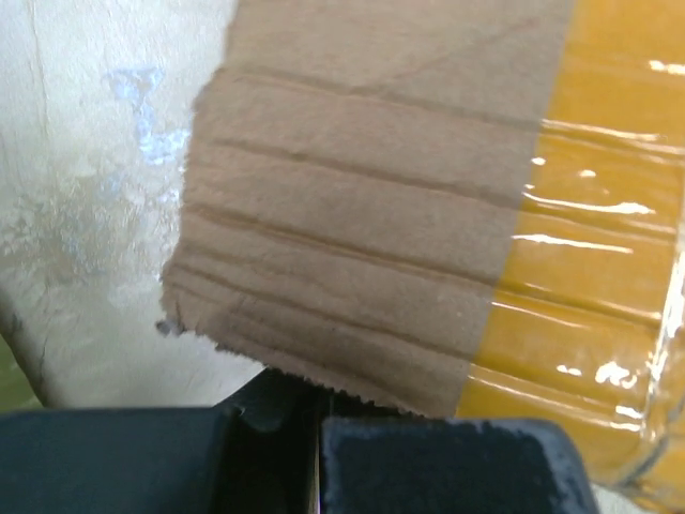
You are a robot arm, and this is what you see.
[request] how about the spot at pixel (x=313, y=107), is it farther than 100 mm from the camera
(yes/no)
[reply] Yes
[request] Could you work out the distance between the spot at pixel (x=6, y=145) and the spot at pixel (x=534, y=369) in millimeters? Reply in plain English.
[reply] 308 mm or so.
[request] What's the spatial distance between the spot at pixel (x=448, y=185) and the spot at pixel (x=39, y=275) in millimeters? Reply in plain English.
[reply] I'd say 237 mm.
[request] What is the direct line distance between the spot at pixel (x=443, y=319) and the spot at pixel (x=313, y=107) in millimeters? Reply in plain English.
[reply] Looks like 131 mm.
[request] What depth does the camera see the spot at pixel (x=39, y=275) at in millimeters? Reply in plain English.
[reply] It's roughly 240 mm from the lens.
